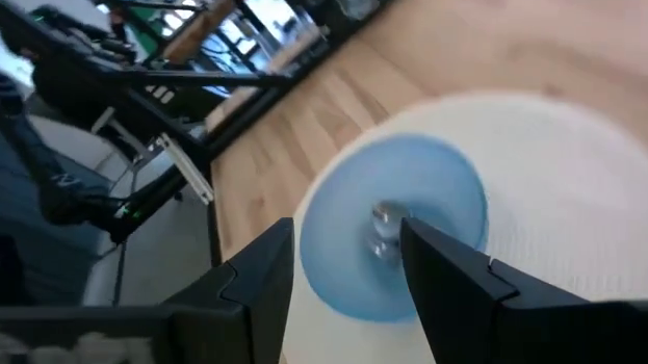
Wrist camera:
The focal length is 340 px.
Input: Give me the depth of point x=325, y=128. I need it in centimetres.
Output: 52 centimetres
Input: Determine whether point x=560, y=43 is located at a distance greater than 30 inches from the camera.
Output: No
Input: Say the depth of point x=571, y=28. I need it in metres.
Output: 0.36 metres
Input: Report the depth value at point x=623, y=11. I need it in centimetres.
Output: 33 centimetres
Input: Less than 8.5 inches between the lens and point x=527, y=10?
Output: No
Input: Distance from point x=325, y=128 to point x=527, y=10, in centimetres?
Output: 30 centimetres
